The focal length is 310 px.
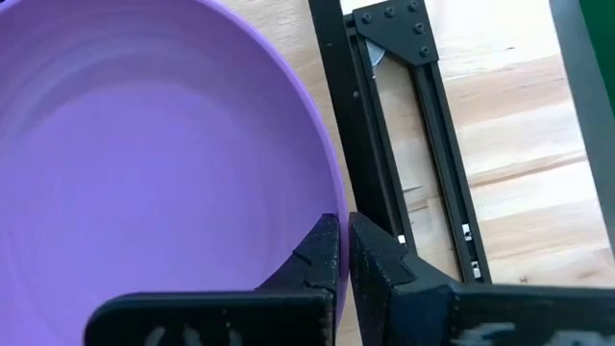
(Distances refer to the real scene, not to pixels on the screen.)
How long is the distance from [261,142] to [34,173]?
10.9 cm

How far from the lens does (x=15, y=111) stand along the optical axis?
0.454ft

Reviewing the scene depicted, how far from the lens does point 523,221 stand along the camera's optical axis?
0.895 feet

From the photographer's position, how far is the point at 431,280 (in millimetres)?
62

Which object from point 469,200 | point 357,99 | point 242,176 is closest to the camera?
point 357,99

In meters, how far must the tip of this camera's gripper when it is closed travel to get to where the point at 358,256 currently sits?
0.03

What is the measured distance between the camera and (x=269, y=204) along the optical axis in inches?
5.23

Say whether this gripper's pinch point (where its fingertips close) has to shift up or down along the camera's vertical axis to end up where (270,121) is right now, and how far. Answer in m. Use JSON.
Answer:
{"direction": "up", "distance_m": 0.039}

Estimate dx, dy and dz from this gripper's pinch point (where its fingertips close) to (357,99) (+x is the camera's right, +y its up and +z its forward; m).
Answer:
(0.006, 0.046, 0.006)

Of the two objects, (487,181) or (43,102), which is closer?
(43,102)

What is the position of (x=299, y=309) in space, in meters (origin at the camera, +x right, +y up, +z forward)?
(-0.002, -0.015, 0.035)

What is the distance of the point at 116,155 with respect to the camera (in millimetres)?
143

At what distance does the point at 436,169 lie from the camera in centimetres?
28.5

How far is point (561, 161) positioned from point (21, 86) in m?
0.38

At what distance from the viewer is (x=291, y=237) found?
0.423 feet

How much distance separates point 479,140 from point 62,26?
0.975ft

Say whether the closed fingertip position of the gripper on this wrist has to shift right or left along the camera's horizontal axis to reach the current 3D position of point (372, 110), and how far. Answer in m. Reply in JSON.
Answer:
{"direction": "right", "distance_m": 0.043}

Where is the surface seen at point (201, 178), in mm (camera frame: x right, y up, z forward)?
(-51, -2, 141)

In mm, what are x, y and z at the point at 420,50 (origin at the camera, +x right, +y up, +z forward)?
(93, 107, 270)

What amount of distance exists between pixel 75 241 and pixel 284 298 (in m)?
0.16

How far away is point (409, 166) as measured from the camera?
11.31 inches

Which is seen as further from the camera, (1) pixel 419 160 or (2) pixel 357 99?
(1) pixel 419 160

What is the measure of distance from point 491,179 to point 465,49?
120 mm

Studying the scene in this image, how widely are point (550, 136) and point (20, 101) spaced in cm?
37.0

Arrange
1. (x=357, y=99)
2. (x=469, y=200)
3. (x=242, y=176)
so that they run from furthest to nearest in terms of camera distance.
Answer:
1. (x=469, y=200)
2. (x=242, y=176)
3. (x=357, y=99)

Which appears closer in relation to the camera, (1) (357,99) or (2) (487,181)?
(1) (357,99)

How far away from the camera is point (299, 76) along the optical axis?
0.947 ft
